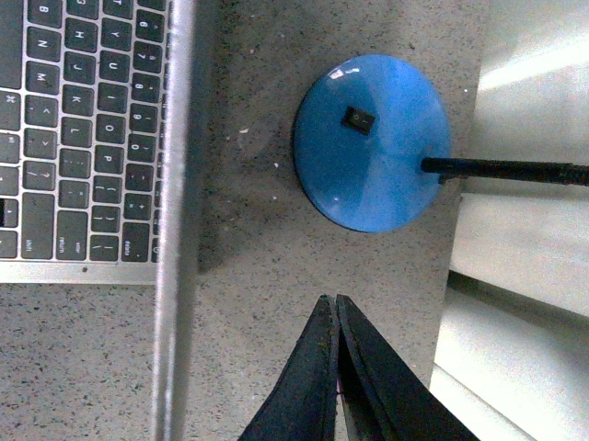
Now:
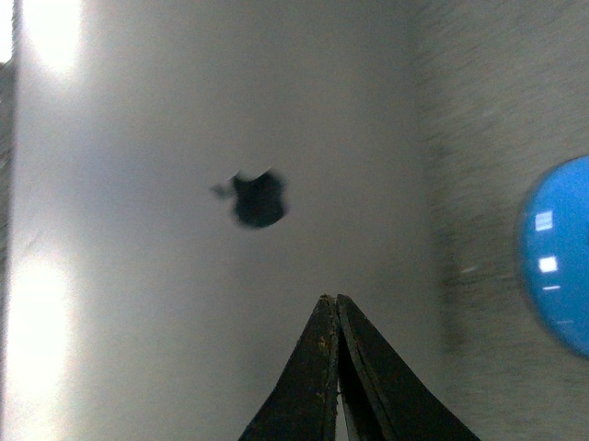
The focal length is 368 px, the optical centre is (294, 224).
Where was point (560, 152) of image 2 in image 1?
[366, 45]
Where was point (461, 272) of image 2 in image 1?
[239, 130]
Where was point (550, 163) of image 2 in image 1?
[354, 52]
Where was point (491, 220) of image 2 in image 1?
[280, 91]
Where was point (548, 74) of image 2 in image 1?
out of view
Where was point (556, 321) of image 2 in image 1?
[310, 184]
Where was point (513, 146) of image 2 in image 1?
[321, 28]
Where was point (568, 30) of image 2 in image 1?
out of view
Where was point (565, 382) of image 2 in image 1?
[314, 237]
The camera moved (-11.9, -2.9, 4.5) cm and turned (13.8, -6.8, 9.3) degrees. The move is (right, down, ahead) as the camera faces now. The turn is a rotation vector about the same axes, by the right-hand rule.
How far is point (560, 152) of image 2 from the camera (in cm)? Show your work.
Same point in image 1: (366, 45)
Lens distortion: small
Without the rotation = (366, 45) rotated by (-13.8, 6.8, -9.3) degrees = (383, 130)
Disparity in x = 383 − 560 = -177 px
Pixels from centre = 383 − 294 = 89 px
Depth = (focal length × move right − pixels from centre × move ahead) ÷ disparity = (368 × (-11.9) − 89 × 4.5) ÷ (-177) = (-4379.2 − 400.5) ÷ (-177) = -4779.7 ÷ (-177) = 27.0 cm
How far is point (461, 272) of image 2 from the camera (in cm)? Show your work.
Same point in image 1: (239, 130)
Lens distortion: small
Without the rotation = (239, 130) rotated by (-13.8, 6.8, -9.3) degrees = (277, 227)
Disparity in x = 277 − 461 = -184 px
Pixels from centre = 277 − 294 = -17 px
Depth = (focal length × move right − pixels from centre × move ahead) ÷ disparity = (368 × (-11.9) − (-17) × 4.5) ÷ (-184) = (-4379.2 − (-76.5)) ÷ (-184) = -4302.7 ÷ (-184) = 23.4 cm
